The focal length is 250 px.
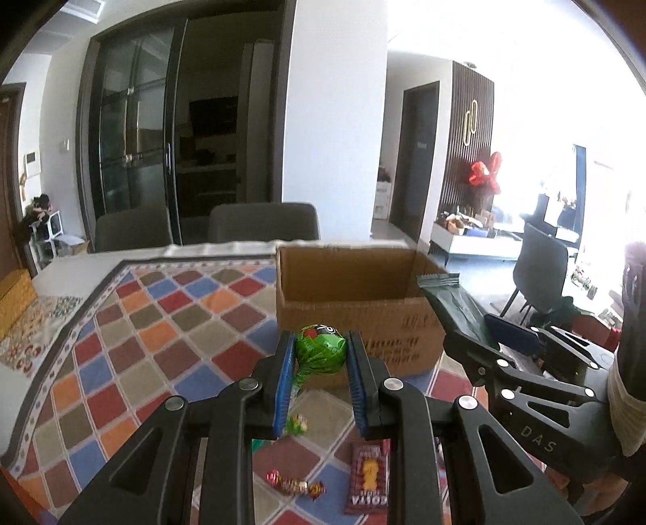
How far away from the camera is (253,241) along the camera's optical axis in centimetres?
77.7

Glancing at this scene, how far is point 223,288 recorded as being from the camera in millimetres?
519

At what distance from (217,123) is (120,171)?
6.676 feet

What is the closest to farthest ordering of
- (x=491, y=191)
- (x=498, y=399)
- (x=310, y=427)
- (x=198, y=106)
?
(x=498, y=399)
(x=310, y=427)
(x=491, y=191)
(x=198, y=106)

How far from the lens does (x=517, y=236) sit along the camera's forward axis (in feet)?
8.29

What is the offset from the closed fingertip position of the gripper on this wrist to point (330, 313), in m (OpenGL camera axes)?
(0.010, -0.004, -0.114)

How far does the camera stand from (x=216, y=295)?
495 mm

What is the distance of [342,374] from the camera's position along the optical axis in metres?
0.30

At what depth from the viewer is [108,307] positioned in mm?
409

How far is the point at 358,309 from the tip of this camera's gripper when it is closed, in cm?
12.2

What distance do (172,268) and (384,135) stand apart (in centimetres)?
396.6

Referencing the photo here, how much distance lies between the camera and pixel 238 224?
30.14 inches

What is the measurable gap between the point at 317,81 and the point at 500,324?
1.51m

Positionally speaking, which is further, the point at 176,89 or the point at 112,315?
the point at 176,89

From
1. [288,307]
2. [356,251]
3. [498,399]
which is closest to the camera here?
[498,399]

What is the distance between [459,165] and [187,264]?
2724 mm

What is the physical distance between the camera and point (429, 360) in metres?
0.32

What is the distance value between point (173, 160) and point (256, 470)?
1.68 m

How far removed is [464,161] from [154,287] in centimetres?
289.2

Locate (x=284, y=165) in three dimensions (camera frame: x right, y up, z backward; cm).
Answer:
(-20.6, 63.5, -134.1)

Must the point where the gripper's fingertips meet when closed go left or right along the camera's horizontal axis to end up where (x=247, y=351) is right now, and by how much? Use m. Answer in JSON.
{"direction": "left", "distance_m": 0.115}

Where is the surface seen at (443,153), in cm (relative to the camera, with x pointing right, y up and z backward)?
(133.4, 130.4, -220.8)

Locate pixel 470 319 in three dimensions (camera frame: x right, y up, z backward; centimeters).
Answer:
(11.1, -3.3, -15.8)

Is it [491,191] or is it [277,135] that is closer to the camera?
[277,135]

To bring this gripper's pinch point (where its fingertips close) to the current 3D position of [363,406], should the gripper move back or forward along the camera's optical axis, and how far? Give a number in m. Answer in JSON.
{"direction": "back", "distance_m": 0.058}

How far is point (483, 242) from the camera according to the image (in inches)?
89.53

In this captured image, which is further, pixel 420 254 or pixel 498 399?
pixel 420 254
